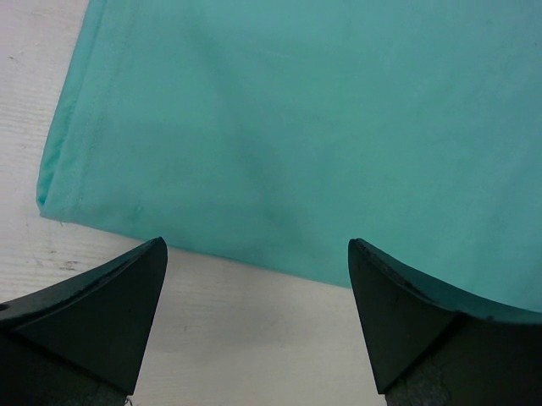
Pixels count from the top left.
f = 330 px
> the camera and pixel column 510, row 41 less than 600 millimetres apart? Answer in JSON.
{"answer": true}
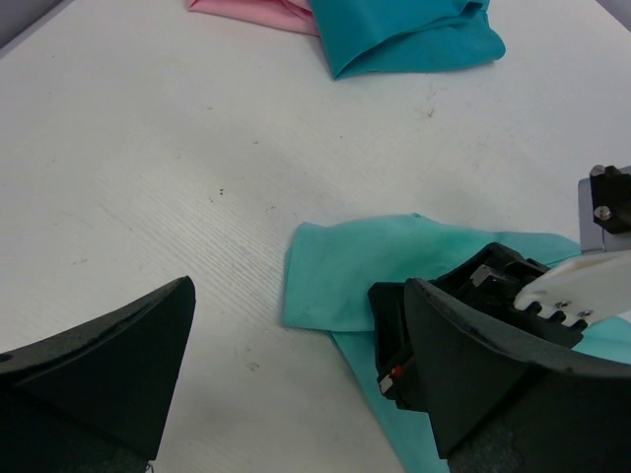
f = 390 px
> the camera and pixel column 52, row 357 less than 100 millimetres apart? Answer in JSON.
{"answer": true}
